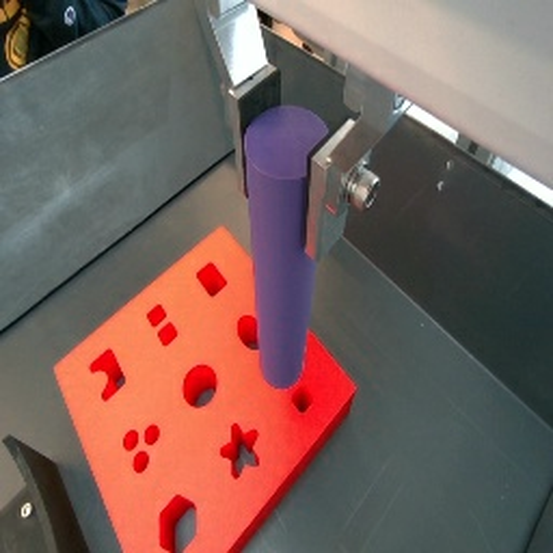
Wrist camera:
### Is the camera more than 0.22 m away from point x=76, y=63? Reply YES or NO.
YES.

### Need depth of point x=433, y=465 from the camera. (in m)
0.343

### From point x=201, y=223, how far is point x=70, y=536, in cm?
32.3

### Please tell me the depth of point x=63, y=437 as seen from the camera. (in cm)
37.4

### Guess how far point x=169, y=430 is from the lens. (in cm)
32.3

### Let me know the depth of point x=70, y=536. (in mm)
306

